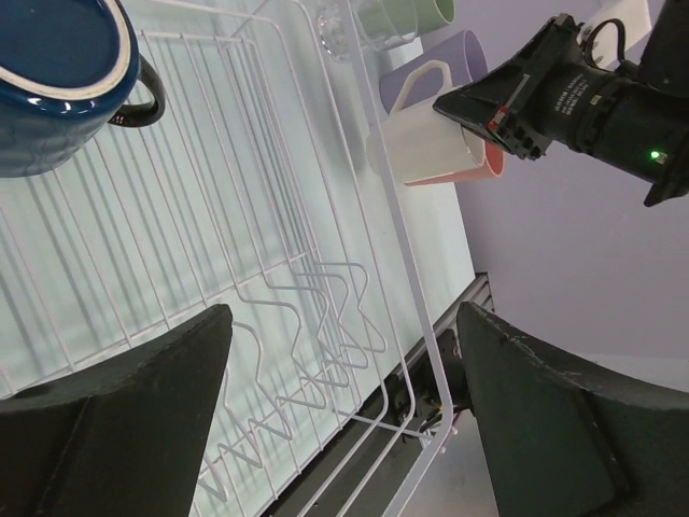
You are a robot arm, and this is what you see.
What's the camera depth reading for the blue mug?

~17.2 cm

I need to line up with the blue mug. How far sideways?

11.2 cm left

